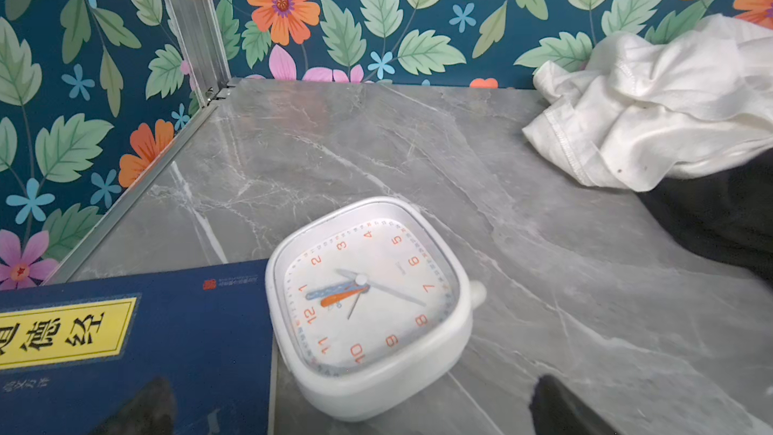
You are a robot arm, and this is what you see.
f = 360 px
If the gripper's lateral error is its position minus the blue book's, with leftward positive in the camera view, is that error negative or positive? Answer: negative
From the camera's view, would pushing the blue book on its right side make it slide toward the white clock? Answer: no
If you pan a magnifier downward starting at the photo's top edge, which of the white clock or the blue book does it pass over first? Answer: the white clock
